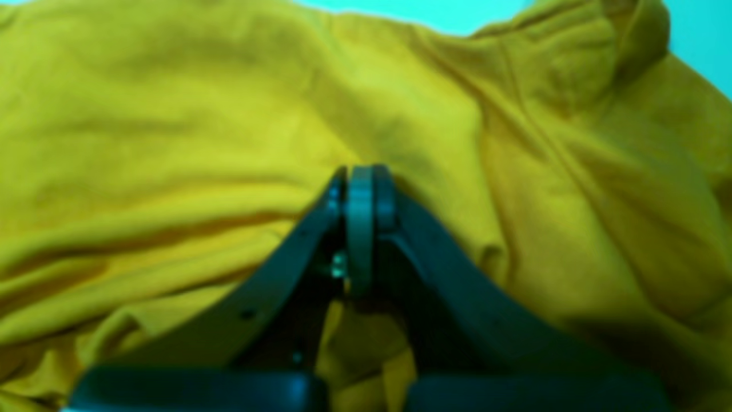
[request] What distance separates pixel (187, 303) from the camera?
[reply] about 4.7 in
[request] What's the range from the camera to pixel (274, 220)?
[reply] about 5.0 in
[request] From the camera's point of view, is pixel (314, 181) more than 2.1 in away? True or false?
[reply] true
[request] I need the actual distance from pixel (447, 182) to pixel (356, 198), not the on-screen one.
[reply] about 1.7 in
